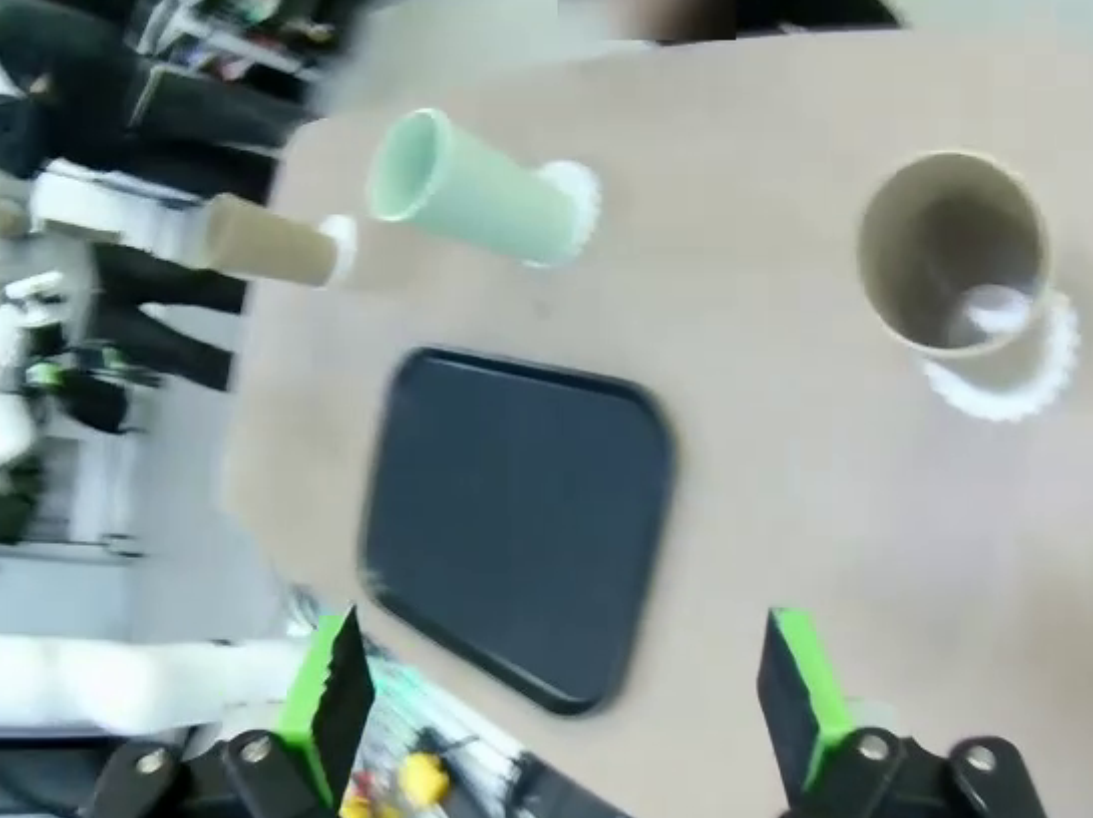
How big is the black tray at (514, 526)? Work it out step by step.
Actual size ≈ 26.3 cm
Edge pixels: (478, 668), (547, 367)
Size in the image = √((547 - 478)² + (668 - 367)²) = 309 px
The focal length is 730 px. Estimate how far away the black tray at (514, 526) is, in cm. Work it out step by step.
Distance from the camera = focal length × actual size / size in the image = 730 × 26.3 / 309 = 62.1 cm
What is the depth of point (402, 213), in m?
0.49
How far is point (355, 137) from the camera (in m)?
0.86
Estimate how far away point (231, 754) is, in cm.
9.2
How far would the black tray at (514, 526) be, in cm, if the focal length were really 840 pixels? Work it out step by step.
Distance from the camera = focal length × actual size / size in the image = 840 × 26.3 / 309 = 71.5 cm
